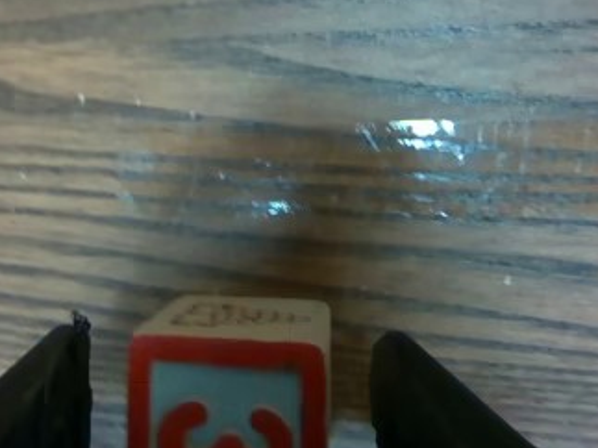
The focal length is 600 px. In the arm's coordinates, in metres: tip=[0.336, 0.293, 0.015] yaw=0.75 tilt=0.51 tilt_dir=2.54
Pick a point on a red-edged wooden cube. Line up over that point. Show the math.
Red-edged wooden cube: pixel (228, 358)
Where the gripper would land: (245, 362)
Gap right in the image ≈ -0.001 m
Gap up in the image ≈ 0.005 m
Image right, in the arm's axes = (cos(yaw), sin(yaw)) = (cos(0.75), sin(0.75)) = (0.732, 0.682)
Image up, in the arm's axes = (-sin(yaw), cos(yaw)) = (-0.682, 0.732)
Move = gap right * image right + gap up * image up = -0.001 * (0.732, 0.682) + 0.005 * (-0.682, 0.732) = (-0.004, 0.003) m
New position = tip + move = (0.336, 0.293) + (-0.004, 0.003) = (0.332, 0.296) m
Distance to move = sqrt((-0.004)^2 + 0.003^2) = 0.005 m
Lined up before moving (within 0.02 m)? 0.005 < 0.02, so yes
